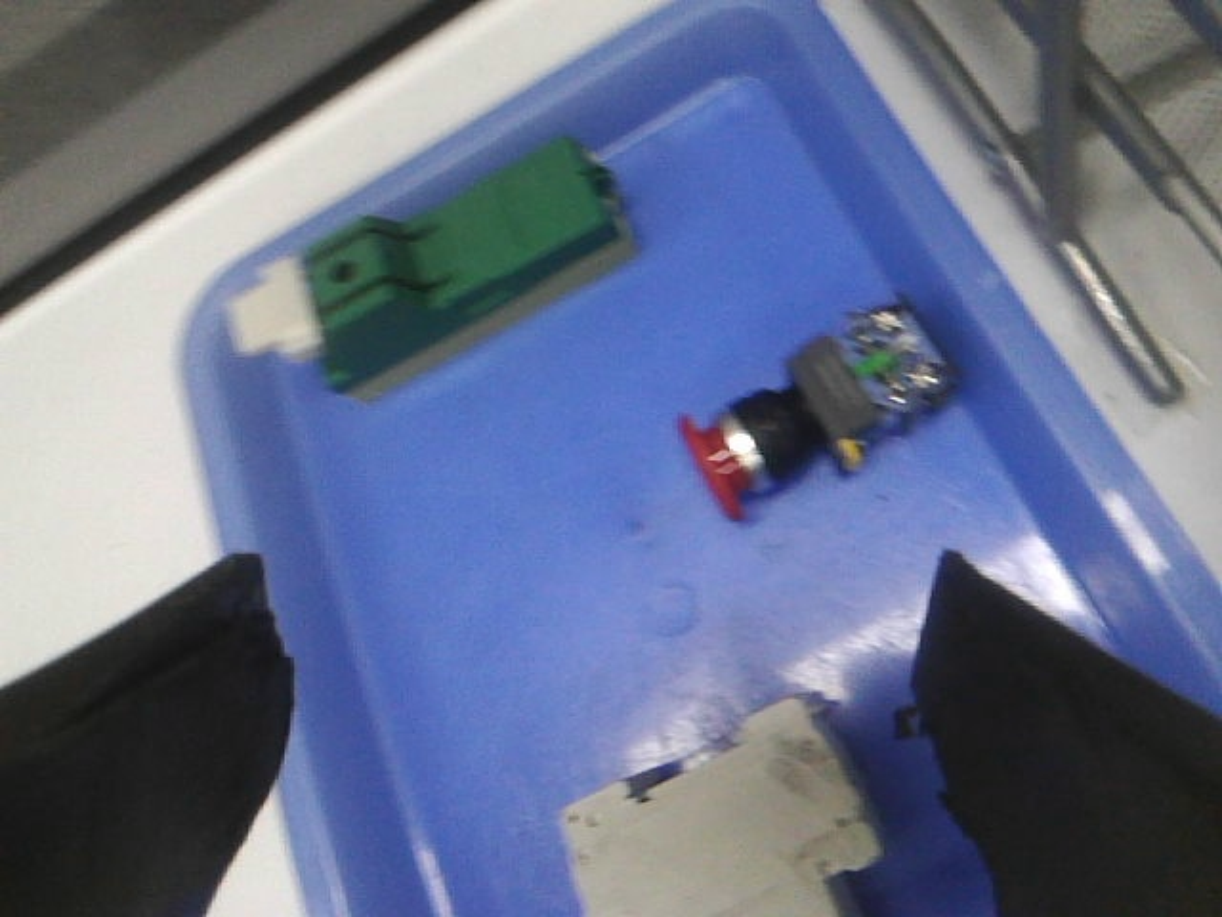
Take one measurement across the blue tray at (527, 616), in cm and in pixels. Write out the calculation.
True size ≈ 25.8 cm
Endpoints: (285, 781), (1040, 335)
Size in pixels = √((1040 - 285)² + (781 - 335)²) = 877 px
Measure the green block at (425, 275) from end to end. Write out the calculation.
True size ≈ 11.0 cm
Endpoints: (323, 331), (610, 176)
Size in pixels = √((610 - 323)² + (331 - 176)²) = 326 px
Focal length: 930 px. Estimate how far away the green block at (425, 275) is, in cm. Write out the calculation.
Depth = focal length · true size / size in pixels = 930 · 11.0 / 326 = 31.4 cm
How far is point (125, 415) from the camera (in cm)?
39.0
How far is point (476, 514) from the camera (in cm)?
32.7
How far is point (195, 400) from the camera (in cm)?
34.3
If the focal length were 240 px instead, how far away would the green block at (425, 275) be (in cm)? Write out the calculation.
Depth = focal length · true size / size in pixels = 240 · 11.0 / 326 = 8.1 cm
